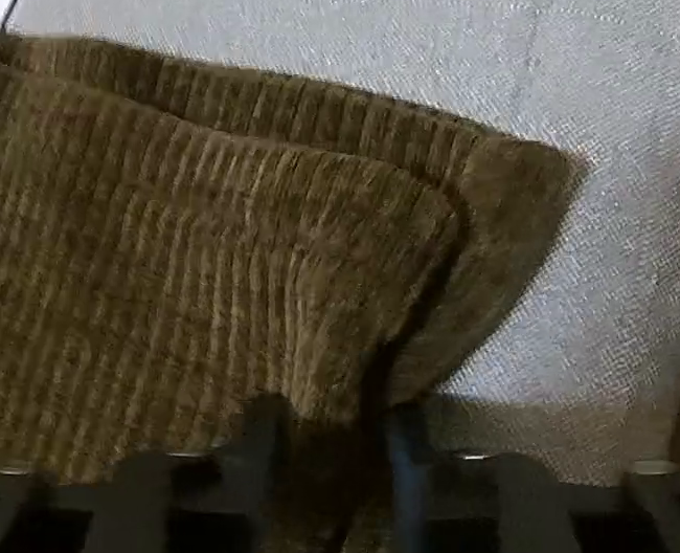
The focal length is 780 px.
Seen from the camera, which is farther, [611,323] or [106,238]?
[106,238]

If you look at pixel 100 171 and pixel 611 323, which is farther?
pixel 100 171

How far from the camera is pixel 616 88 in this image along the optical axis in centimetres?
18.6

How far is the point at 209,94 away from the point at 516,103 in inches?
3.16

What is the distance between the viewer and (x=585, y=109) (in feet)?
0.61

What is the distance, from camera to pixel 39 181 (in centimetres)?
20.4

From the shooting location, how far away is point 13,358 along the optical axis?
187 millimetres

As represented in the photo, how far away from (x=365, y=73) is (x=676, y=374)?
11.6cm

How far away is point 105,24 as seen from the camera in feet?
0.85

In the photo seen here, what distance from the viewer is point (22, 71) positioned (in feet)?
0.69

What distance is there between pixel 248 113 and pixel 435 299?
0.239 ft

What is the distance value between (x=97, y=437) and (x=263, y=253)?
2.25 inches

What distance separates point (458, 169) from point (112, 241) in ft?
0.29

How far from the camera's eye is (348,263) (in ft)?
0.50

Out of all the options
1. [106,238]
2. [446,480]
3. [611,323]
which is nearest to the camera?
[446,480]

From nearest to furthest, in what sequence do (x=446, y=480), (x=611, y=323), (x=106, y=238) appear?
(x=446, y=480)
(x=611, y=323)
(x=106, y=238)

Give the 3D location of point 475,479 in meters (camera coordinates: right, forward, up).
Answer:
(0.018, 0.099, -0.026)

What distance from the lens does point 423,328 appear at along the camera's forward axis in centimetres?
15.6

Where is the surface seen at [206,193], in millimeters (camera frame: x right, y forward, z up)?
(-32, 187, 20)

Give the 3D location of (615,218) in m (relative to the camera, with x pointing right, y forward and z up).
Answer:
(0.065, 0.176, 0.013)

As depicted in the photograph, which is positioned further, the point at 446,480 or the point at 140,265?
the point at 140,265

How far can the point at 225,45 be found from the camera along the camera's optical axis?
0.774ft

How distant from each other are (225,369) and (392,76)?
9.4 cm
